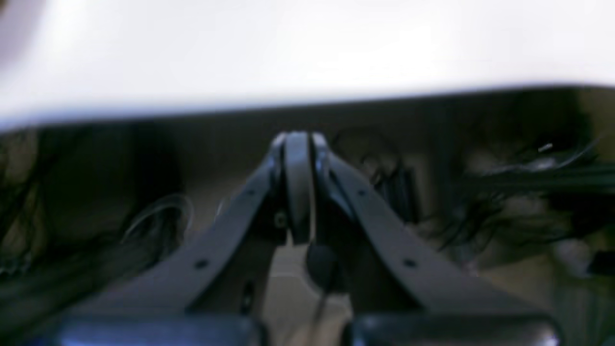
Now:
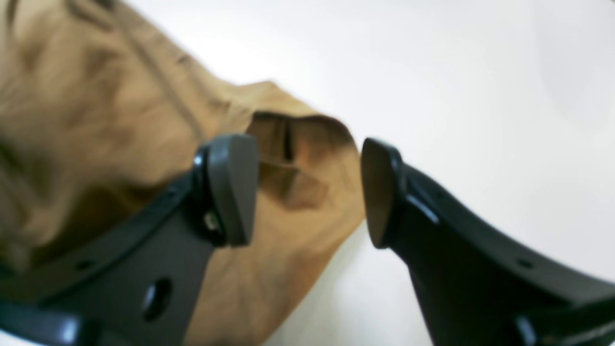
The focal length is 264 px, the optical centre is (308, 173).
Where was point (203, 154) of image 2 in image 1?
on the gripper
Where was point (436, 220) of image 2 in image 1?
on the gripper
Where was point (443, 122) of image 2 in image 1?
out of view
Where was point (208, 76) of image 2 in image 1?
out of view
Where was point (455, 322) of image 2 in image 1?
on the gripper
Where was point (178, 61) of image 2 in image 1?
out of view
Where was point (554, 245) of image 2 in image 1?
out of view
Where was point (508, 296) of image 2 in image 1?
on the gripper
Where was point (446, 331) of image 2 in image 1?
on the gripper
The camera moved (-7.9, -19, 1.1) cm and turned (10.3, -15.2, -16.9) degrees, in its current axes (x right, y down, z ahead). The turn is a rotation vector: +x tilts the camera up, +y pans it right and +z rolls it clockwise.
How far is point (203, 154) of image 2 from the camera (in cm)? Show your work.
Same point in image 1: it moves with the camera, so can't triangulate
Estimated depth: about 8.3 cm
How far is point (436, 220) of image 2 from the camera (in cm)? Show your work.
Same point in image 1: it moves with the camera, so can't triangulate
Estimated depth: about 6.9 cm
